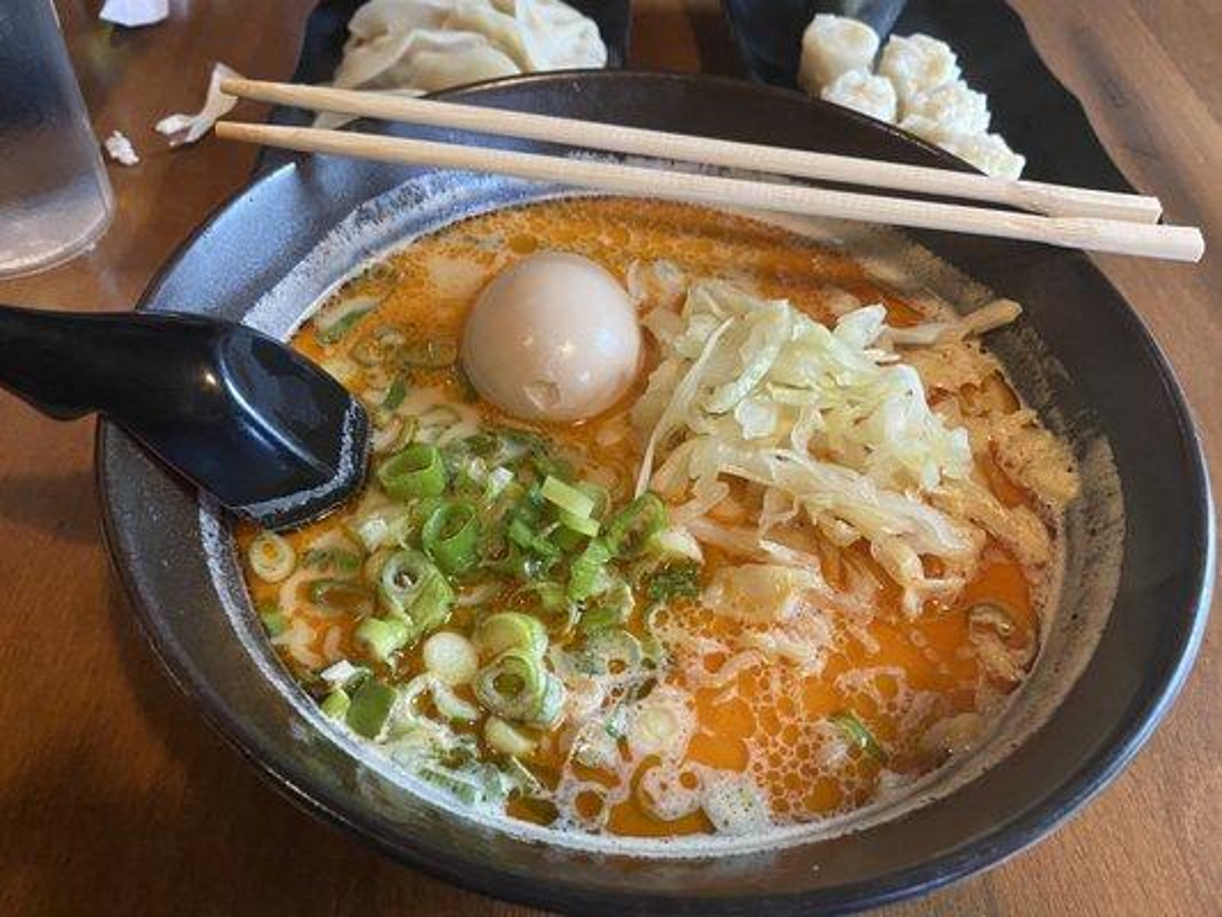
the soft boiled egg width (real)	1.6 in.
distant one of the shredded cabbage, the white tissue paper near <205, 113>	The white tissue paper.
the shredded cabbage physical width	2.3 in.
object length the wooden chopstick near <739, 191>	8.7 in.
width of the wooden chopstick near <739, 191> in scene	0.2 in.
